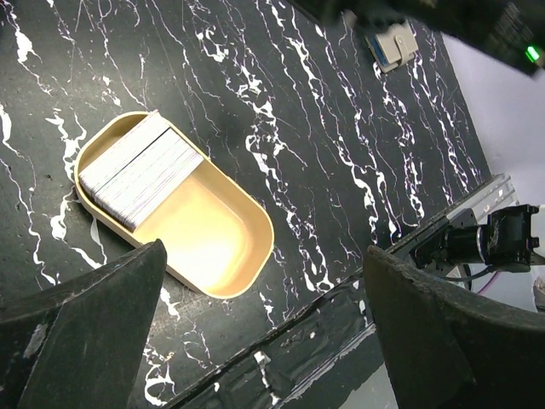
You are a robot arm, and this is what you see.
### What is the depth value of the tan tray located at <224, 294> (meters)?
I'd say 0.312 meters.

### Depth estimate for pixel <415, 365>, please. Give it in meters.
Roughly 0.095 meters from the viewpoint.

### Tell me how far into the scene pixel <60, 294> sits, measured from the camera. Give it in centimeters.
It's 8.5 centimeters away.

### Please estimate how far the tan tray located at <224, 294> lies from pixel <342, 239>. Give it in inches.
Around 7.8 inches.

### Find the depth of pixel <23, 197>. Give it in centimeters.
About 27.2 centimeters.

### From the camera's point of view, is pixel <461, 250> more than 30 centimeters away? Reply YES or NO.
YES

